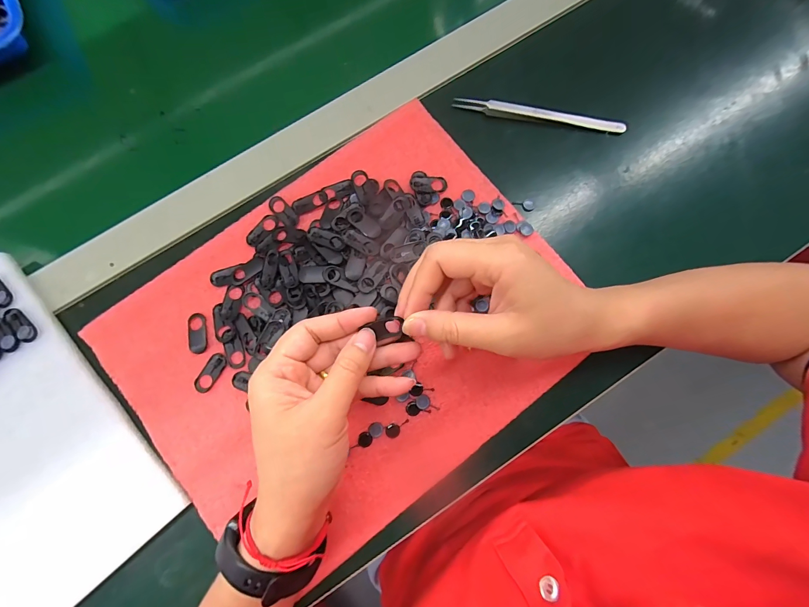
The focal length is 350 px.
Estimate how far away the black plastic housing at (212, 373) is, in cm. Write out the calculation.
Edge pixels: (223, 354), (198, 391)
Physical span parallel to the image plane ≈ 3.5 cm
Apparent span = sqrt((223 - 198)^2 + (391 - 354)^2) = 45 px
Depth = focal length * physical span / apparent span = 350 * 3.5 / 45 = 27.2 cm
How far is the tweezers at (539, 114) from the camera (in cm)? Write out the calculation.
Edge pixels: (452, 101), (627, 129)
Physical span parallel to the image plane ≈ 16.0 cm
Apparent span = sqrt((627 - 452)^2 + (129 - 101)^2) = 177 px
Depth = focal length * physical span / apparent span = 350 * 16.0 / 177 = 31.6 cm
